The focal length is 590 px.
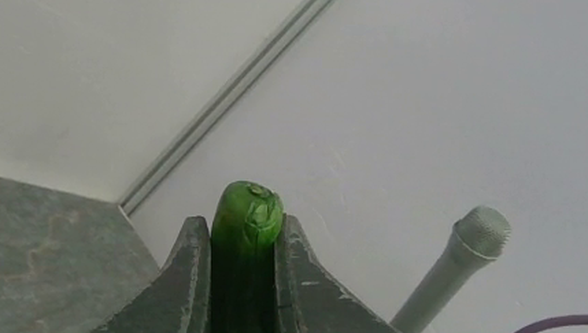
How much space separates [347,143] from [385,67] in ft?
0.417

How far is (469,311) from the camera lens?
2.560ft

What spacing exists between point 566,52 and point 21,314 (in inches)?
29.17

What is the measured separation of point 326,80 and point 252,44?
0.137 m

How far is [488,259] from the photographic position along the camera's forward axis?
55.9 cm

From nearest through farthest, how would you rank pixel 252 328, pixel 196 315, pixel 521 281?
1. pixel 196 315
2. pixel 252 328
3. pixel 521 281

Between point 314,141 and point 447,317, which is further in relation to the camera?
point 314,141

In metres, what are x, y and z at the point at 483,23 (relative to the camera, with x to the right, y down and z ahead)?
(0.266, -0.202, 0.854)

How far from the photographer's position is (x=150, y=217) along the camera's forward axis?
101.8cm

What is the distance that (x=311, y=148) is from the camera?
921 mm

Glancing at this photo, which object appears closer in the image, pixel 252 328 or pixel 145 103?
pixel 252 328

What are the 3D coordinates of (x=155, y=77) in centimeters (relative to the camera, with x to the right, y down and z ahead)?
(-20.8, -13.3, 87.2)

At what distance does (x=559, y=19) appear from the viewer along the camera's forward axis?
812mm

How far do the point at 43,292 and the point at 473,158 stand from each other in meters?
0.575

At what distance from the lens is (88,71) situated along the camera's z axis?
780 mm

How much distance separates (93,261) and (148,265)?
122mm

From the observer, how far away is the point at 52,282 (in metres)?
0.691

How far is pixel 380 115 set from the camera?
0.887m

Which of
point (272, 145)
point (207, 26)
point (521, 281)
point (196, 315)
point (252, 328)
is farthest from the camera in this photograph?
point (272, 145)

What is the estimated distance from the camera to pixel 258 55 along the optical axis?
3.202ft

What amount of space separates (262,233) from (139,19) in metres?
0.718

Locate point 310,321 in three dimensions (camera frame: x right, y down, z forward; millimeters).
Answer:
(2, 22, 85)

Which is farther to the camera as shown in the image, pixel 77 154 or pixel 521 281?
pixel 77 154
